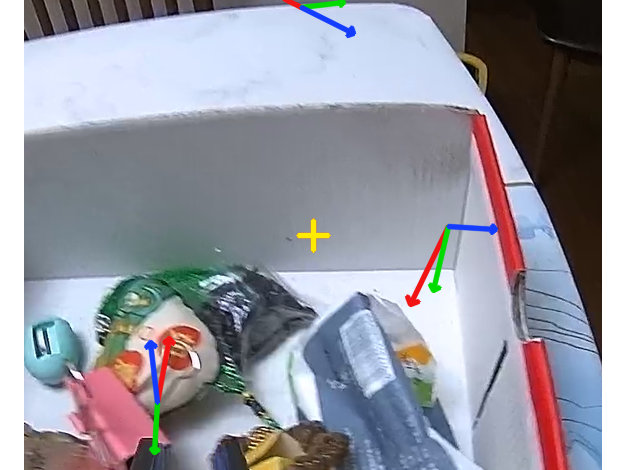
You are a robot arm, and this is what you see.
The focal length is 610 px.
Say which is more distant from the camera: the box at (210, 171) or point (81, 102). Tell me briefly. Point (81, 102) is farther.
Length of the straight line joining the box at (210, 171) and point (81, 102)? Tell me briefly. Around 10.1 inches, point to point.
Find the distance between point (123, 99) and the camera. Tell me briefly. 19.2 inches from the camera.
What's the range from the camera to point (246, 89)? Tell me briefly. Maybe 18.9 inches.
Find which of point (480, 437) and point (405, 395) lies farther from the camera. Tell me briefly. It's point (480, 437).
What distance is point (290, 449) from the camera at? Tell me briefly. Roughly 9.1 inches.
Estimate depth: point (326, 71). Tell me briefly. Maybe 19.4 inches.
